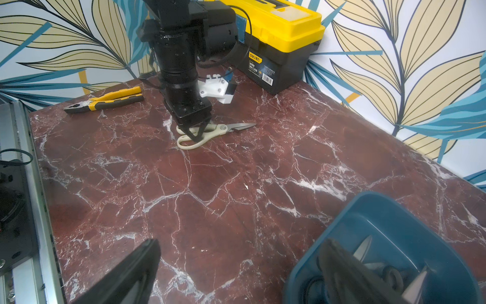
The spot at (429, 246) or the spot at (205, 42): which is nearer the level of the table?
spot at (429, 246)
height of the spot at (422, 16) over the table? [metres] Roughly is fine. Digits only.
0.22
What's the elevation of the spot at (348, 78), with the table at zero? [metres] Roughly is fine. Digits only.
0.06
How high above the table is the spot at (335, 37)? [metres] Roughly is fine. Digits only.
0.13
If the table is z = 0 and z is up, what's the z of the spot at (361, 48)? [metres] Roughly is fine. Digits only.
0.13
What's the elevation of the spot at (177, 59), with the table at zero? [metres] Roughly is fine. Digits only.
0.19
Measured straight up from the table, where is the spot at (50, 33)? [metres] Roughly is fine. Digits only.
0.12
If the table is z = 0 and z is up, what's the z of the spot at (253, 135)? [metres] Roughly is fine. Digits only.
0.00
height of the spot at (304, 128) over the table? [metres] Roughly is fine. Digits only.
0.00
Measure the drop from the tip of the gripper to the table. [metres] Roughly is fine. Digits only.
0.21
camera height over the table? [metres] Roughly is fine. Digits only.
0.31
